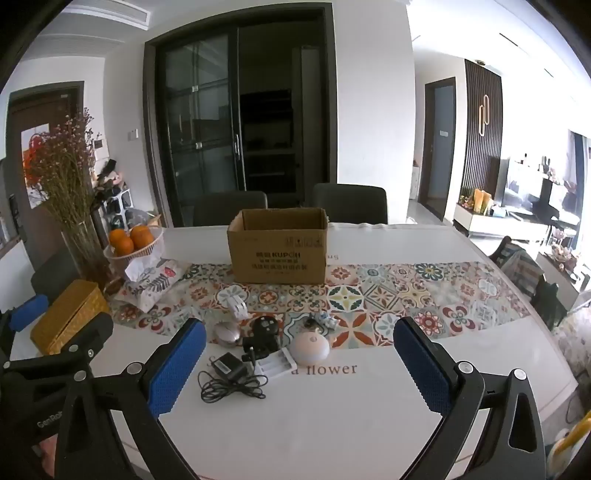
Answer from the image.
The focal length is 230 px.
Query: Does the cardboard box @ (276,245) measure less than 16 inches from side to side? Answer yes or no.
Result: Yes
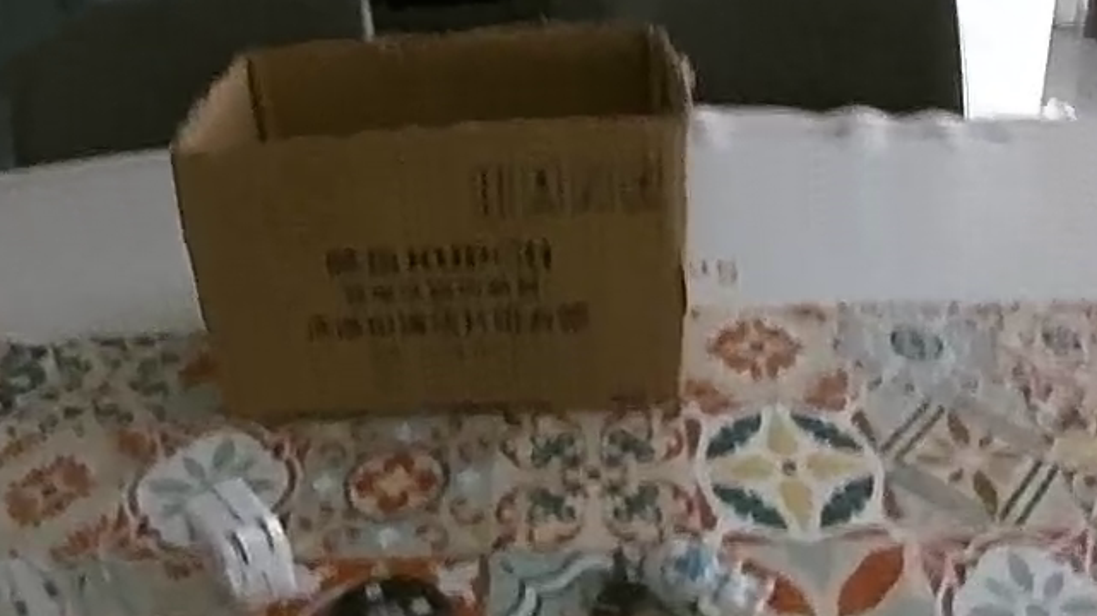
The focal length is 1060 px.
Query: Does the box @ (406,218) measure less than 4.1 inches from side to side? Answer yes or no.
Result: No
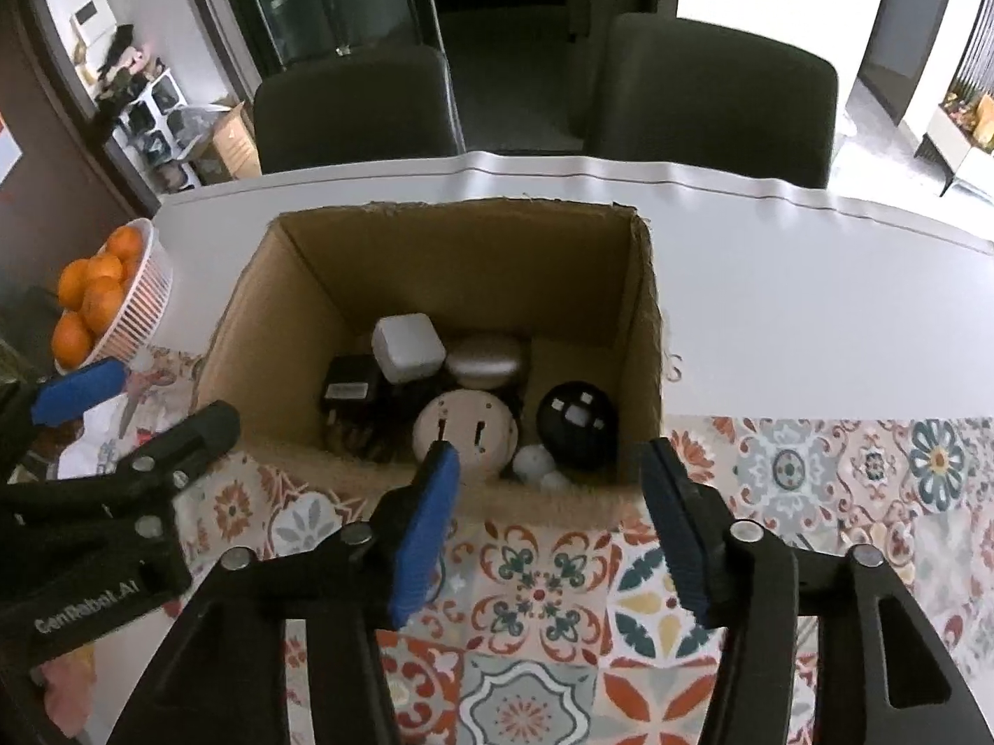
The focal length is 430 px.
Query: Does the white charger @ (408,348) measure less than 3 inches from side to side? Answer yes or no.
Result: Yes
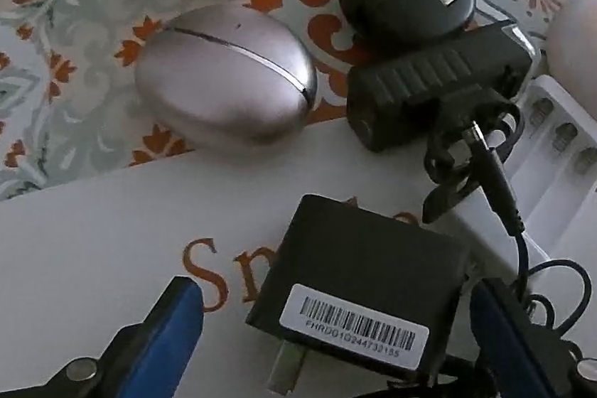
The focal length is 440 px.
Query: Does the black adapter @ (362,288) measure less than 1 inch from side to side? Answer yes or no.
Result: No
